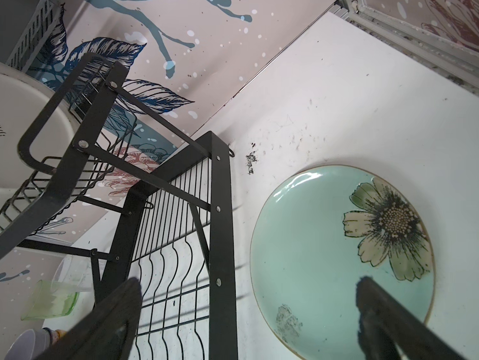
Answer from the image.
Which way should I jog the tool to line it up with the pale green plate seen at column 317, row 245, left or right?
Right
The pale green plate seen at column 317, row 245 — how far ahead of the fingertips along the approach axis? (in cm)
About 12.9 centimeters
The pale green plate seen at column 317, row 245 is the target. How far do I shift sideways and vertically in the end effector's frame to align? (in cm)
Right: 8.5 centimeters / down: 11.2 centimeters
